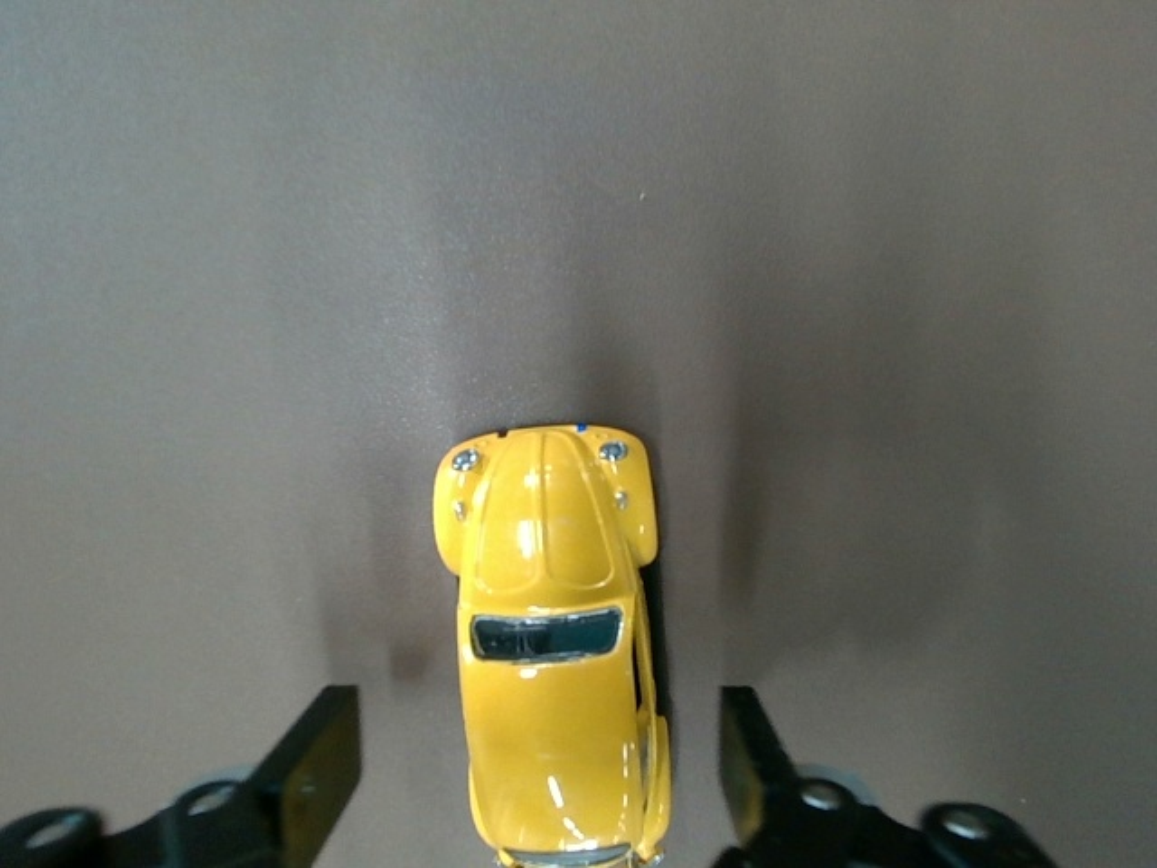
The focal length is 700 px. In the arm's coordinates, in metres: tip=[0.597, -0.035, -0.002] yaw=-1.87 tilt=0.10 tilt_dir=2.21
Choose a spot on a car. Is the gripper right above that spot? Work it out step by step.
Car: pixel (550, 641)
Spot straight below the gripper: (540, 706)
Offset right in the picture ≈ 0.005 m
Offset up in the picture ≈ 0.028 m
Picture right, in the arm's axes = (cos(yaw), sin(yaw)) = (cos(-1.87), sin(-1.87)) = (-0.295, -0.956)
Picture up, in the arm's axes = (-sin(yaw), cos(yaw)) = (0.956, -0.295)
Move = offset right × picture right + offset up × picture up = 0.005 × (-0.295, -0.956) + 0.028 × (0.956, -0.295) = (0.025, -0.013) m
Target = tip + move = (0.597, -0.035) + (0.025, -0.013) = (0.622, -0.048) m
Length of the move = √(0.025² + (-0.013)²) = 0.028 m
Lined up (within 0.02 m)? 0.028 ≥ 0.02, so no
